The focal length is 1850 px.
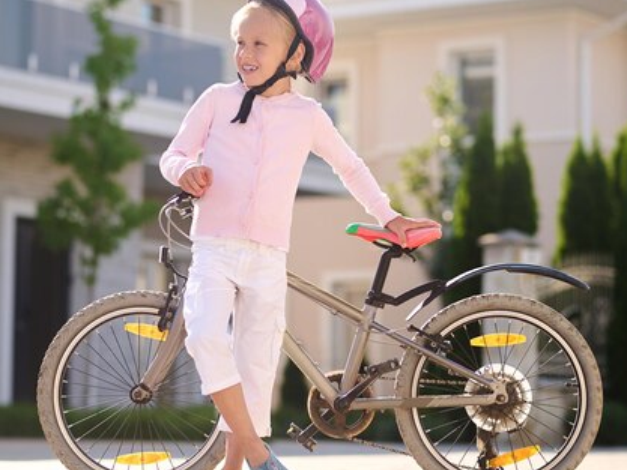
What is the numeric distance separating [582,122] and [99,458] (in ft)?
77.4

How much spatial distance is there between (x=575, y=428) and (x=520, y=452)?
0.21 m

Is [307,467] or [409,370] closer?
[409,370]

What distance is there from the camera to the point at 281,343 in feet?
21.5

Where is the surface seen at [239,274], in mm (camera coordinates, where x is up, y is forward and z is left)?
(-135, 6407, 255)

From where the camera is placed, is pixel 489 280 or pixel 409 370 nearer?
pixel 409 370

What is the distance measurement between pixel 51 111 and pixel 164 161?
45.9 feet

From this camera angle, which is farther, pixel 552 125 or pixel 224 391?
pixel 552 125

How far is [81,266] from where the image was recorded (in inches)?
801

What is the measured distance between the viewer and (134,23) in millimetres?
21517

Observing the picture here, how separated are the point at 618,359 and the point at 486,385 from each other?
521 inches

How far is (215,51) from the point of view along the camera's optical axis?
907 inches

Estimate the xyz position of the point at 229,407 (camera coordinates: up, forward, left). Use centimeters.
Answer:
(-58, 626, 28)

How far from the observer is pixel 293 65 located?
6.59 meters

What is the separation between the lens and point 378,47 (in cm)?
3185

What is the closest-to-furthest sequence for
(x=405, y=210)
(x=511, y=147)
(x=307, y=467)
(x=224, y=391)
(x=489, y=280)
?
(x=224, y=391) < (x=307, y=467) < (x=489, y=280) < (x=511, y=147) < (x=405, y=210)

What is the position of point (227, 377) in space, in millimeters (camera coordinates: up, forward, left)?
(-482, 6254, 289)

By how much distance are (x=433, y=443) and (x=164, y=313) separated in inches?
42.6

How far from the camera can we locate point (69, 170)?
73.8 feet

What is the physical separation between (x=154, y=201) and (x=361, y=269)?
11782mm

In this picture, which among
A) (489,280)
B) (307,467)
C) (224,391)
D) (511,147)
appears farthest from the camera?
(511,147)

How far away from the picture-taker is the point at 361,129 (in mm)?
32032

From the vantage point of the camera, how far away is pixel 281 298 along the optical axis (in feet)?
21.3
